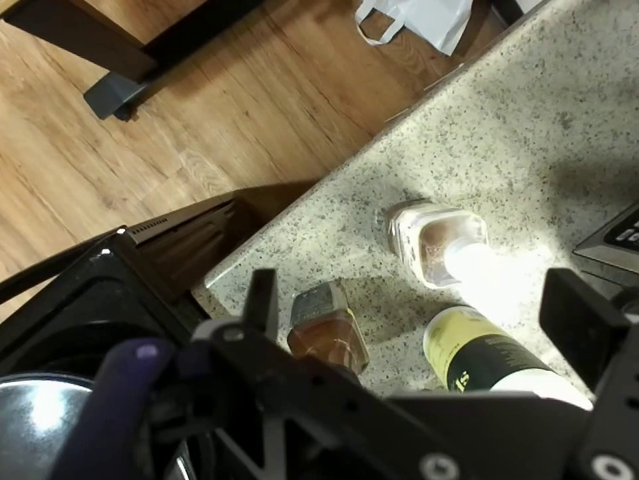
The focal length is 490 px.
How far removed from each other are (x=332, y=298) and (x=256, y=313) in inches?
13.65

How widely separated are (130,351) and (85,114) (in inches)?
55.00

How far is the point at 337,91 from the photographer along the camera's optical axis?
133.6 cm

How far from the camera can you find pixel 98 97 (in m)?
1.23

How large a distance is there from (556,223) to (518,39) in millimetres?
204

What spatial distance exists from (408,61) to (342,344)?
3.670ft

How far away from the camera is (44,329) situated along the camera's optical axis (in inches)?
19.32

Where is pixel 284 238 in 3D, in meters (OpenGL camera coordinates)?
(-0.039, 0.002, -0.540)

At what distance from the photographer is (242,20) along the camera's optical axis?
1.30 m

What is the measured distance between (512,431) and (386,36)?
4.417 feet

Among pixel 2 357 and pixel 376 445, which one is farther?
pixel 2 357

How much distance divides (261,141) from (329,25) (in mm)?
359

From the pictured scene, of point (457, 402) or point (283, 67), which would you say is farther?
point (283, 67)

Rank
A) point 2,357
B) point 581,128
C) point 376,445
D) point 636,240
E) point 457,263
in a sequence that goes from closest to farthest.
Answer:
point 376,445, point 457,263, point 636,240, point 2,357, point 581,128

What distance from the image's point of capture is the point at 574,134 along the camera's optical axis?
0.54 metres

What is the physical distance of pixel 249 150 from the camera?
135.1 cm

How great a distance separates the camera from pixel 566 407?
95mm

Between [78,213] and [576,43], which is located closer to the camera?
[576,43]

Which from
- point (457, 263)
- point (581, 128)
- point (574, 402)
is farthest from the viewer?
point (581, 128)

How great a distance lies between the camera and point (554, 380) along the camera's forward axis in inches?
14.37

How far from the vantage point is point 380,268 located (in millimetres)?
548

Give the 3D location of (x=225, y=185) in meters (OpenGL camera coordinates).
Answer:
(-0.261, 0.153, -1.363)

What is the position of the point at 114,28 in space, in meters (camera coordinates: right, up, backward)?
(-0.393, 0.406, -0.940)
